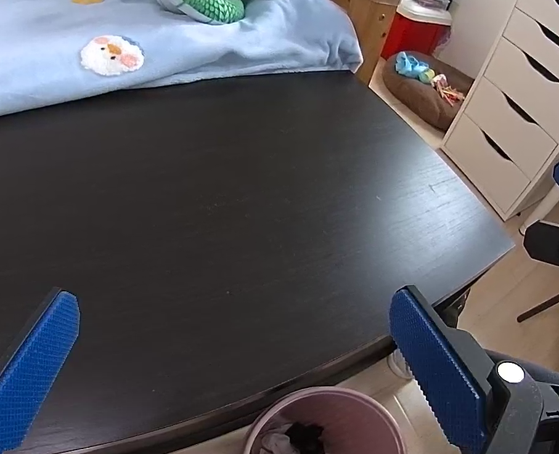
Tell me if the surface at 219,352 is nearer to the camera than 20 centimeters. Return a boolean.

False

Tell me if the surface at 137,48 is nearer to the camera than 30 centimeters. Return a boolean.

False

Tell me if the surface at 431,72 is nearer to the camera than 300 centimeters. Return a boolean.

True

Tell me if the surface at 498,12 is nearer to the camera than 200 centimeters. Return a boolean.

True

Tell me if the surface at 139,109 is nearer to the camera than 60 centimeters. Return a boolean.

True

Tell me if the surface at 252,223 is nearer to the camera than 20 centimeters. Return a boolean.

False

